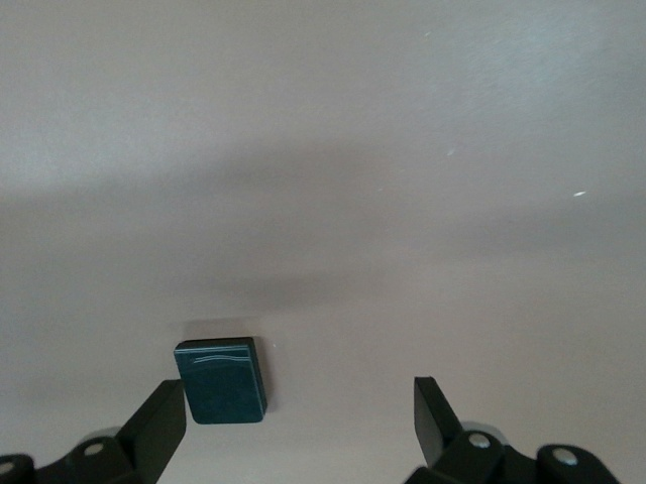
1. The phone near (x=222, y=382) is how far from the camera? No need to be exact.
35 centimetres
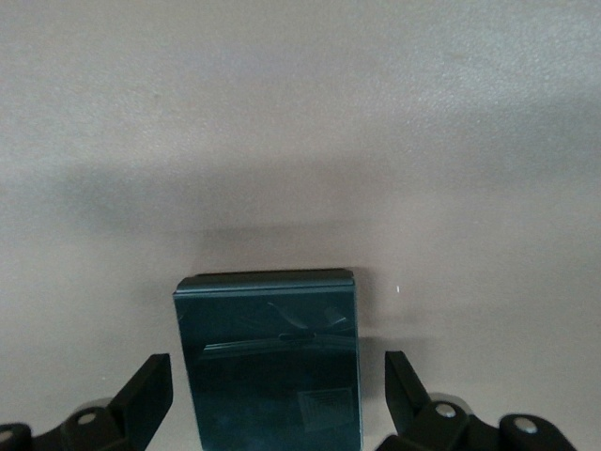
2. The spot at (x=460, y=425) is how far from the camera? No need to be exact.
10 centimetres
